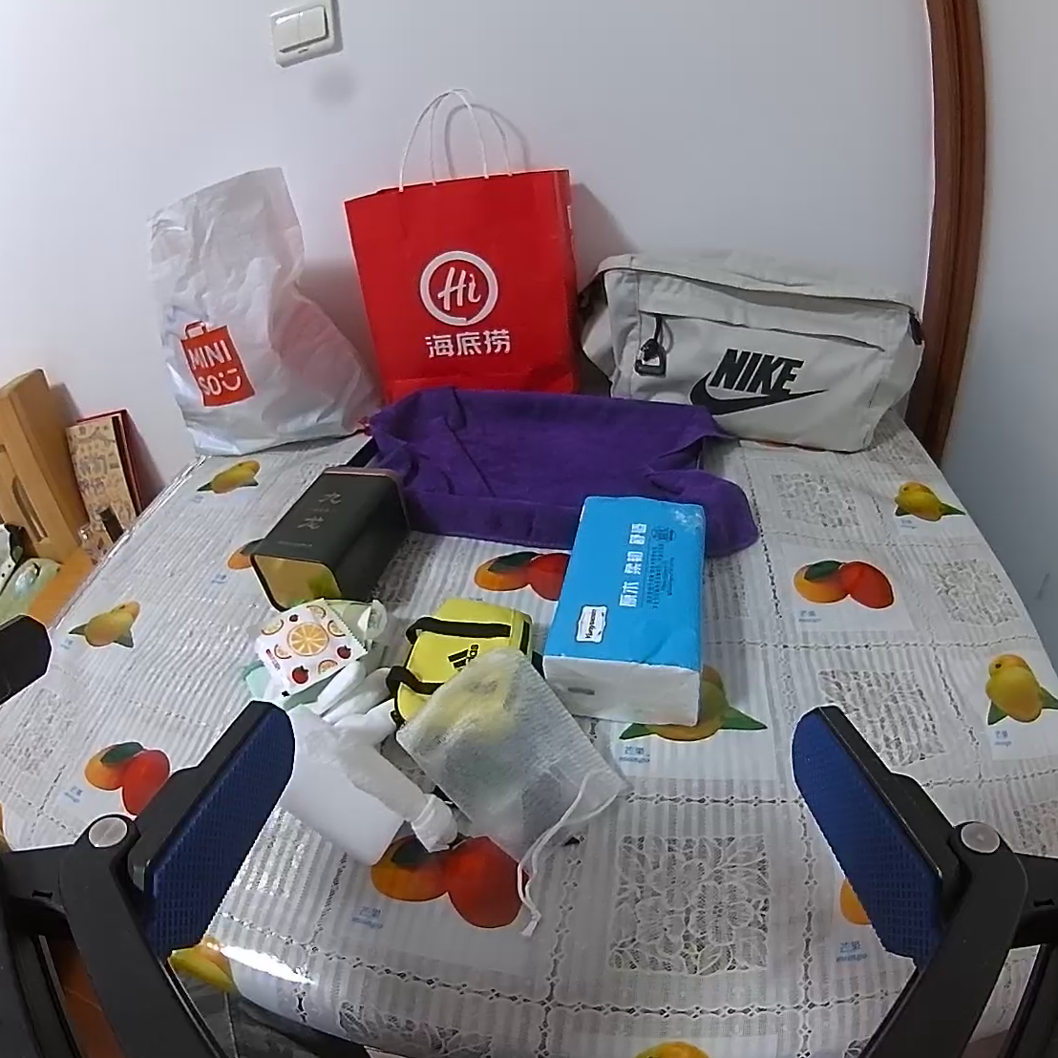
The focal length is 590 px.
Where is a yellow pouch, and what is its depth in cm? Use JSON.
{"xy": [465, 628], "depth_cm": 36.6}
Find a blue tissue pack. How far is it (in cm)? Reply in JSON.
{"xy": [624, 641], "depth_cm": 31.7}
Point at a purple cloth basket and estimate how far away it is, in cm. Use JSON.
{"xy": [492, 464], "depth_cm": 58.3}
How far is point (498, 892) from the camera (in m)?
0.26
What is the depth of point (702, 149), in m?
0.57
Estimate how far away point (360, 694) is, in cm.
34.0
